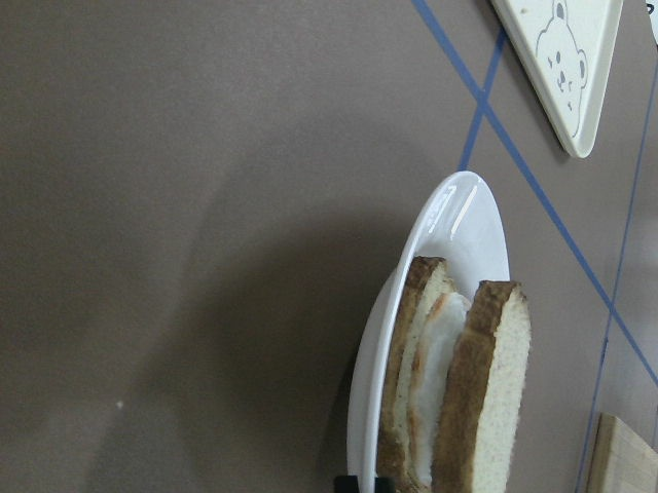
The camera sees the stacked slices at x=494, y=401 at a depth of nineteen centimetres.
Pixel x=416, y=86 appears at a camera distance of twenty-seven centimetres.
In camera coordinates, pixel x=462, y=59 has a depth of thirty-one centimetres.
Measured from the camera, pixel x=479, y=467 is eighteen centimetres away.
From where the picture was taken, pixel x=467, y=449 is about eighteen centimetres away.
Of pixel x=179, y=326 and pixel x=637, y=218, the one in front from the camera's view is pixel x=179, y=326.
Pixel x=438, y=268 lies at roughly twenty centimetres from the camera.
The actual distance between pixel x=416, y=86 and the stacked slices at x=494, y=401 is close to seventeen centimetres.
